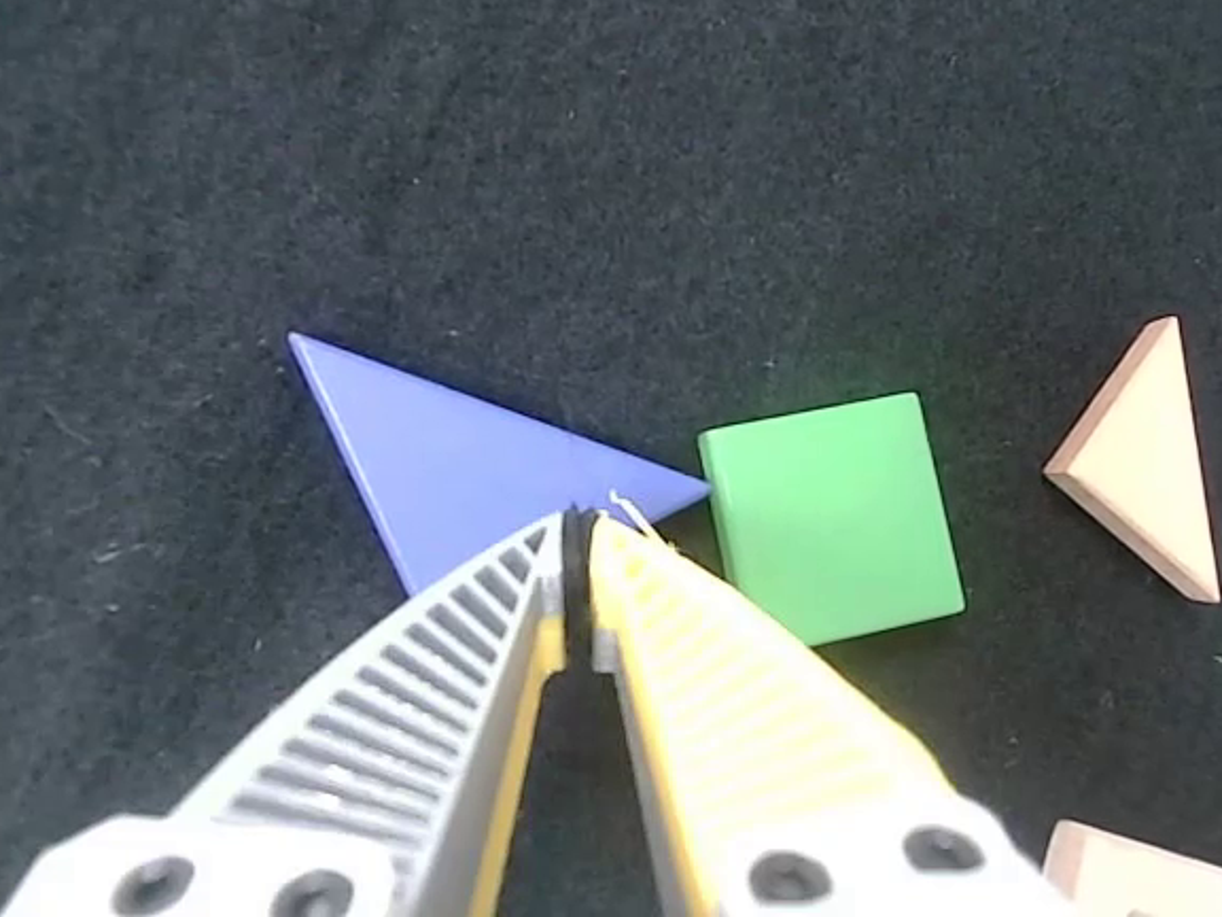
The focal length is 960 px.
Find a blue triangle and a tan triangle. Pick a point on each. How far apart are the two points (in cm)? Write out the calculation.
Blue triangle: at (450, 461), depth ≈ 14.0 cm
Tan triangle: at (1144, 461), depth ≈ 15.9 cm
Gap across the image ≈ 11.1 cm
Depth gap = 15.9 − 14.0 = 1.9 cm
Distance = √(gap across the image² + depth gap²) = √(11.1² + 1.9²) = 11.3 cm
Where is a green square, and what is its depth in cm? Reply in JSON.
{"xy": [832, 514], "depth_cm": 14.7}
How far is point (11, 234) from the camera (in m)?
0.141
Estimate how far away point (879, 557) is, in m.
0.148
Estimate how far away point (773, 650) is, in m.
0.101
